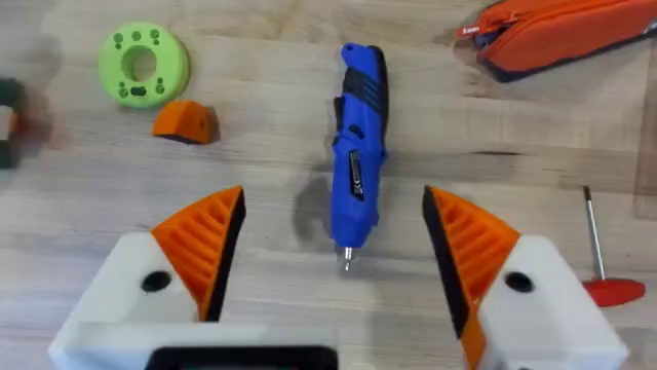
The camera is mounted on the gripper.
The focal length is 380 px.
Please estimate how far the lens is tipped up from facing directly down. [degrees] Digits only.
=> 2
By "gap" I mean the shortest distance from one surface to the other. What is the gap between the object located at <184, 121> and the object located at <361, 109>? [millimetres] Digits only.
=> 126
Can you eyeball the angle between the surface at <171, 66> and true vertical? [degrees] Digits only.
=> 88
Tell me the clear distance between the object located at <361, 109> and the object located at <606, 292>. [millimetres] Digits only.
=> 217
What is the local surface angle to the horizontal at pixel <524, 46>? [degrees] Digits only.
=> 68
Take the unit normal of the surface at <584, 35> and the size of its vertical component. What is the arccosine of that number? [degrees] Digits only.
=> 73
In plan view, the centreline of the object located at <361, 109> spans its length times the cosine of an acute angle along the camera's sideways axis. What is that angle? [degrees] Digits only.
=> 89
